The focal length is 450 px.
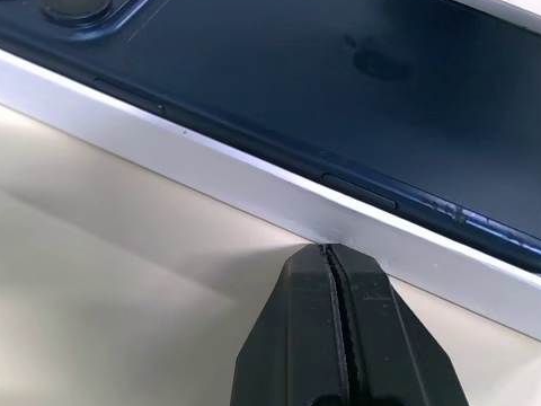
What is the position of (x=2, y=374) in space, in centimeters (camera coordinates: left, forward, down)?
(5.2, 8.6, 3.3)

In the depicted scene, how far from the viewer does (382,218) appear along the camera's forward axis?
8.6cm

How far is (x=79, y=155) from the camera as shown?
0.11 m

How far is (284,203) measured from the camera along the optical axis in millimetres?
94

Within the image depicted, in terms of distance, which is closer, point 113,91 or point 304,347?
point 304,347

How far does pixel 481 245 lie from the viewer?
89 mm

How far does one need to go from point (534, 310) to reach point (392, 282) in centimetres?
2.9

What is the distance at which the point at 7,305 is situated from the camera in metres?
0.09

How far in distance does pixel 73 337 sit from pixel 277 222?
0.05m

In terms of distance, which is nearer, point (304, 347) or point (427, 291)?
point (304, 347)

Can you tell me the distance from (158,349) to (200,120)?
0.05 metres

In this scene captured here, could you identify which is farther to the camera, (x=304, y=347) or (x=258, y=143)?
(x=258, y=143)

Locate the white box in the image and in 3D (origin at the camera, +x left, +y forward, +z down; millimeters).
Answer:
(260, 191), at (2, 94, -2)

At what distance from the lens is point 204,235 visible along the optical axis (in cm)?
10.2

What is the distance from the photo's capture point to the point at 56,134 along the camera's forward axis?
0.365 feet

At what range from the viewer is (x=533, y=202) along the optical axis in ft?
0.31

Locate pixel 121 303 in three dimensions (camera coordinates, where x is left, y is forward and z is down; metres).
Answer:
(0.032, 0.096, 0.022)

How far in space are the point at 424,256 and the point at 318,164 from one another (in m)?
0.03
